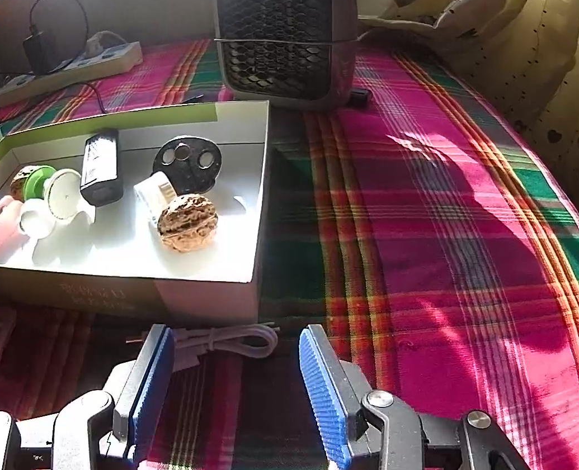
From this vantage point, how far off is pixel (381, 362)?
About 13.8 centimeters

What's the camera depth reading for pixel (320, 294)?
About 16.1 centimeters

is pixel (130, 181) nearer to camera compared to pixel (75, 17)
Yes

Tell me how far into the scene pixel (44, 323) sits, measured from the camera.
About 14.3 centimeters

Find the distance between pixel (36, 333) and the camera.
About 13.8 centimeters

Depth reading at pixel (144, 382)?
About 8.0 centimeters

